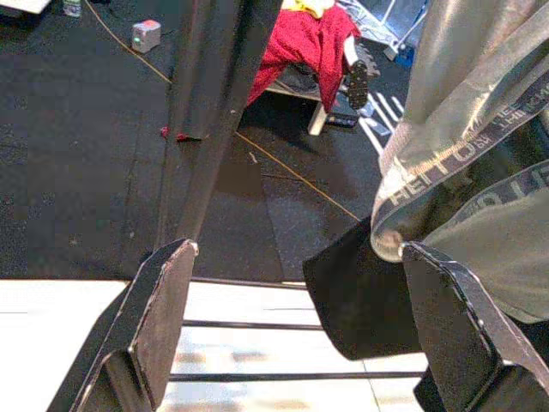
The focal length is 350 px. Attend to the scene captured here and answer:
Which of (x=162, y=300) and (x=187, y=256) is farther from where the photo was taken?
(x=187, y=256)

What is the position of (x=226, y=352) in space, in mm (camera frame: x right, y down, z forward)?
(-115, 343, 810)

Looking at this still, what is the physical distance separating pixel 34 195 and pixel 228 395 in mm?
691

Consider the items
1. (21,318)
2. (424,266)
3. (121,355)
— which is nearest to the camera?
(121,355)

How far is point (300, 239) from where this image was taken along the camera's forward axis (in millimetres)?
1115

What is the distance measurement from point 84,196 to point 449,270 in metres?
1.020

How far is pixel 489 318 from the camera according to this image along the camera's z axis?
7.2 cm

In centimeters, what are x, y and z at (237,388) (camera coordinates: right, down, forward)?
(-8.7, 40.6, 76.9)

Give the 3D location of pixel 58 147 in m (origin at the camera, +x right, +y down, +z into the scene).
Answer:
(-0.637, -0.170, 1.016)

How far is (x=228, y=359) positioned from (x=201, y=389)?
87 millimetres

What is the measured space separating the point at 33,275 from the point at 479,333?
92.4 centimetres

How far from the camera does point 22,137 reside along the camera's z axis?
988 millimetres

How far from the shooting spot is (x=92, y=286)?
806 mm

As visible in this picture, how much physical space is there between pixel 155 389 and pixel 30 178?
3.438 feet

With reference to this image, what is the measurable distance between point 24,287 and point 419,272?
35.05 inches

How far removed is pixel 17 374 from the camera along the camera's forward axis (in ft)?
2.133

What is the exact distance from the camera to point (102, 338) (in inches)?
2.79

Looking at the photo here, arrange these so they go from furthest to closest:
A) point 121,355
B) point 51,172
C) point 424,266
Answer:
point 51,172 → point 424,266 → point 121,355

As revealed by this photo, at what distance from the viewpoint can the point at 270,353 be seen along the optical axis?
0.841 metres

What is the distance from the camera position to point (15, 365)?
0.659 meters

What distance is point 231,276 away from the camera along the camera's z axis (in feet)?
3.083

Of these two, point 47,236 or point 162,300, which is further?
point 47,236

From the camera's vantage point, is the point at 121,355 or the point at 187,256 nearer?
the point at 121,355
